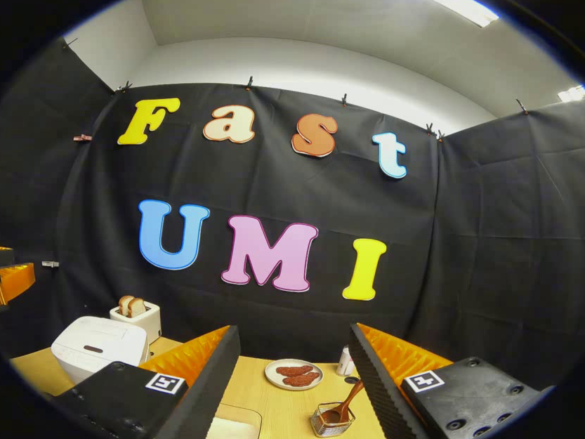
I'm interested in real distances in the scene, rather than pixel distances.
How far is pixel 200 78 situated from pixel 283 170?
0.876 m

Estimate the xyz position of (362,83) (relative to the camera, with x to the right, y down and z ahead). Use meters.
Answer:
(0.530, -1.198, 1.370)

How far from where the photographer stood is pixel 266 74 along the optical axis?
1143 millimetres

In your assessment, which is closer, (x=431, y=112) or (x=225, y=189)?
(x=225, y=189)

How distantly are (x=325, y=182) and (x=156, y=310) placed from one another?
921 mm

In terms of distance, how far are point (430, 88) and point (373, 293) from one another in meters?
2.081

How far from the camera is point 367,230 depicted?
0.940 metres

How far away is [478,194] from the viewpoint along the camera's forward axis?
0.791m

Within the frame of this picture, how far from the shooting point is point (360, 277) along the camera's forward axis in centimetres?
90.6

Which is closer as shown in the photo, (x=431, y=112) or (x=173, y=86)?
(x=173, y=86)

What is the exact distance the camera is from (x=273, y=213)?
89.8cm

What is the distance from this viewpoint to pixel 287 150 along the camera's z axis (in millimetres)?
945

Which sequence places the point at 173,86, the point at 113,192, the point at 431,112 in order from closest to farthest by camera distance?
the point at 113,192, the point at 173,86, the point at 431,112

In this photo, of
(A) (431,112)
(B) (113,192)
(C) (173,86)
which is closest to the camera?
(B) (113,192)

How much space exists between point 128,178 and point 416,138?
1530mm

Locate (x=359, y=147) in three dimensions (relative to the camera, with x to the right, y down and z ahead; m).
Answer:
(0.324, -0.394, 1.003)

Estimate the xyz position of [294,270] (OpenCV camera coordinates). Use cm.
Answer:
(0.8, 22.8, 87.8)

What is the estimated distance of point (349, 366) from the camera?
1.971ft

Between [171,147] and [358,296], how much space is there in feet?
3.725

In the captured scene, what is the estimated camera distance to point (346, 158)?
983mm

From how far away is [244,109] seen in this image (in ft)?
3.089

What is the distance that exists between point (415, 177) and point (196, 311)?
1.268 metres
